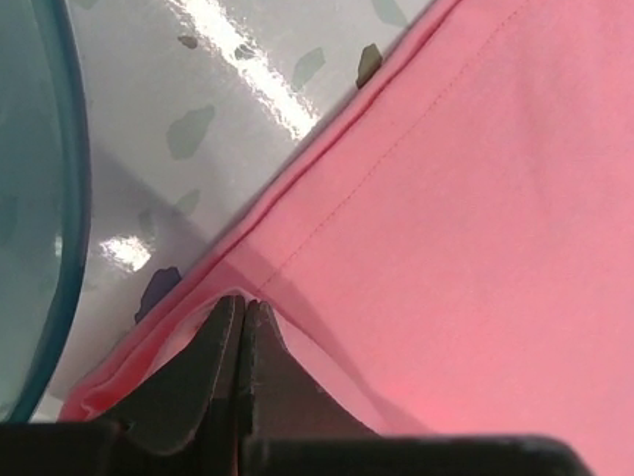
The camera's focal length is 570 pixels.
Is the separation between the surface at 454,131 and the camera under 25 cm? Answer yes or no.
yes
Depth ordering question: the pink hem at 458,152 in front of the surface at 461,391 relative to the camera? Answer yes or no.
yes
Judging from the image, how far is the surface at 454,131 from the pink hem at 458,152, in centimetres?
Just about 0.8 cm.
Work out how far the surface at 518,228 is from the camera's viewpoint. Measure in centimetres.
21.7 cm, roughly.
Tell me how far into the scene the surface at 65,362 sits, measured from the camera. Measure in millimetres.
It's 168 mm away.
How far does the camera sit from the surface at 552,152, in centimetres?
It's about 20.6 cm away.
